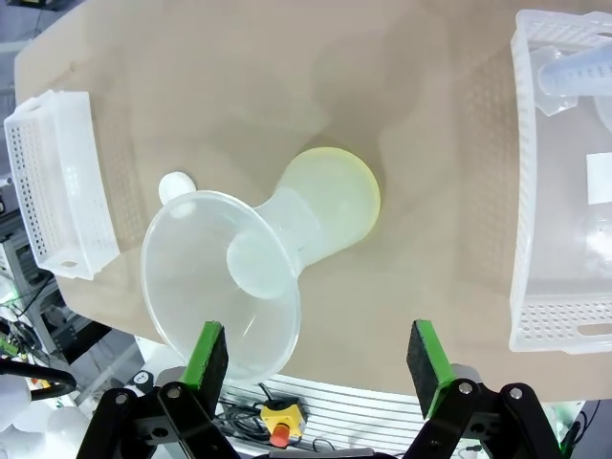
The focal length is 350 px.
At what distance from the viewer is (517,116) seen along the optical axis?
0.267m

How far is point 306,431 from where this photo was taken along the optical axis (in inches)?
28.72

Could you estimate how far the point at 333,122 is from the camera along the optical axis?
331 millimetres

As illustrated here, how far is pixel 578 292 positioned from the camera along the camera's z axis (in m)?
0.295

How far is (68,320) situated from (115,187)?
4.777 ft

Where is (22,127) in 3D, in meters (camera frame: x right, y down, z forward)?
(-0.517, -0.195, 0.458)

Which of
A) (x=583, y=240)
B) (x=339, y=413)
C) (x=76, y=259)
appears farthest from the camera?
(x=339, y=413)

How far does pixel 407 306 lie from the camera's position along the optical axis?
0.375 meters

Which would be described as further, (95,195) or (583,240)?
(95,195)

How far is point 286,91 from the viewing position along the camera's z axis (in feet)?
1.098

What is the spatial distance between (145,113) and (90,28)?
7.66 inches

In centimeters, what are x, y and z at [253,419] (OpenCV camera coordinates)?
(-12.6, 43.7, 74.2)

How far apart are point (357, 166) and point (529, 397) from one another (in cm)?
25.8

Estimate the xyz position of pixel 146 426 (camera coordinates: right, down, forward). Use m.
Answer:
(-0.052, 0.063, 0.094)

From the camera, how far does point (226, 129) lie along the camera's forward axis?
1.223 ft

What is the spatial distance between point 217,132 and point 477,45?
11.37 inches

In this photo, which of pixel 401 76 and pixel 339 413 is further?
pixel 339 413

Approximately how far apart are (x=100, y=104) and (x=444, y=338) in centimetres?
55.9

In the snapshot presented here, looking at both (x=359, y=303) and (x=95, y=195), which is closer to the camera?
(x=359, y=303)

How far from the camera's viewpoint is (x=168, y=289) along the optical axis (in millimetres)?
193

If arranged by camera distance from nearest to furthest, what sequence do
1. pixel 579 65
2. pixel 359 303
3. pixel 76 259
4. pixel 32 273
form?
1. pixel 579 65
2. pixel 359 303
3. pixel 76 259
4. pixel 32 273

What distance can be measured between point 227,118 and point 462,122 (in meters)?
0.246

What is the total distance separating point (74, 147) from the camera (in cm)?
41.1
